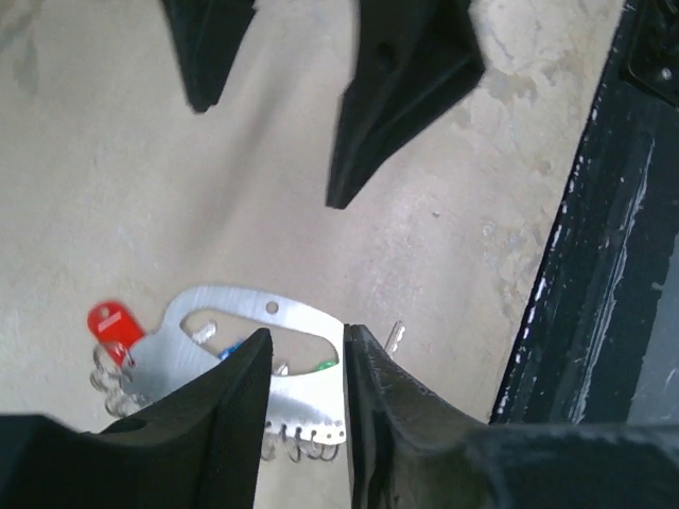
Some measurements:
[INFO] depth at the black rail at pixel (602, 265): 36.9 cm
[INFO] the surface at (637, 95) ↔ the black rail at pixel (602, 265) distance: 15.8 cm
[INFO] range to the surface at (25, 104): 26.7 cm
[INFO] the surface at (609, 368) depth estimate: 35.8 cm
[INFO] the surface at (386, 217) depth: 32.5 cm
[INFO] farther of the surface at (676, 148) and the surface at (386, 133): the surface at (676, 148)
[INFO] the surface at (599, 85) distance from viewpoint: 39.2 cm
